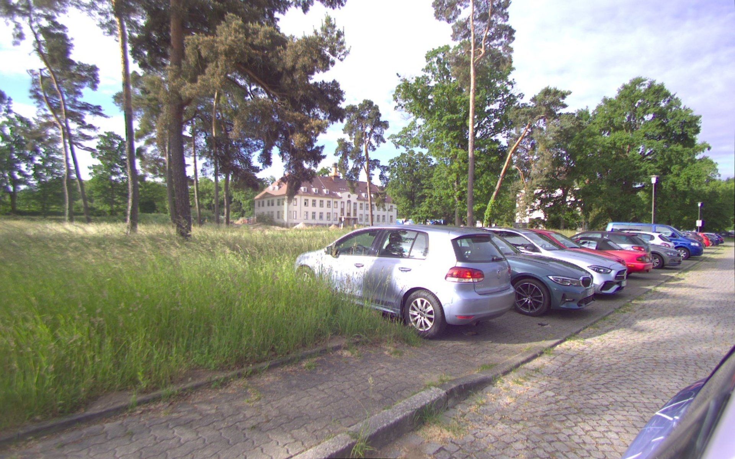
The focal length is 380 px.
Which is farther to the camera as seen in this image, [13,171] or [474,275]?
[13,171]

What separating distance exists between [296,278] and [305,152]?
5.66 meters

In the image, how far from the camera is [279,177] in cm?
930

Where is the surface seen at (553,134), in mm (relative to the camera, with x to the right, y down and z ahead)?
(23654, -10829, 47045)

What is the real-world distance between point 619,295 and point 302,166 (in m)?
8.06

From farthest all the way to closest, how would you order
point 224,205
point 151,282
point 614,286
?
point 224,205, point 614,286, point 151,282

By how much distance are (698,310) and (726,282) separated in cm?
558

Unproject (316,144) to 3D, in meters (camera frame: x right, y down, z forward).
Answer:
(-1.26, -2.12, 10.41)

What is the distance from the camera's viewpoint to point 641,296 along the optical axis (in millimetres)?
8725

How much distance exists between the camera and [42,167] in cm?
7816

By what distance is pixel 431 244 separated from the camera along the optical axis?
17.1ft

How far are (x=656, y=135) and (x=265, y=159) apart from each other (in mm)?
73789

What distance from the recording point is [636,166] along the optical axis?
6083 centimetres

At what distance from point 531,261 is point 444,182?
4933 centimetres

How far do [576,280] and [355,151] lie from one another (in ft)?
197

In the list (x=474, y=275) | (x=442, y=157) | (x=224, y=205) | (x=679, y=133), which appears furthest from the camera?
(x=679, y=133)

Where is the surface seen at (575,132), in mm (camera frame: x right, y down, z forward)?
(32333, -13581, 57816)

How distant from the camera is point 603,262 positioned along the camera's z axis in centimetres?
837

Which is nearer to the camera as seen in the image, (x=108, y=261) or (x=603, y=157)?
(x=108, y=261)

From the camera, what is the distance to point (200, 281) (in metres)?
4.25

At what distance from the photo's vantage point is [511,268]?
5.60m

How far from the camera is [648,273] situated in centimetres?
1333

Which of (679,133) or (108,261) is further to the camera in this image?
(679,133)
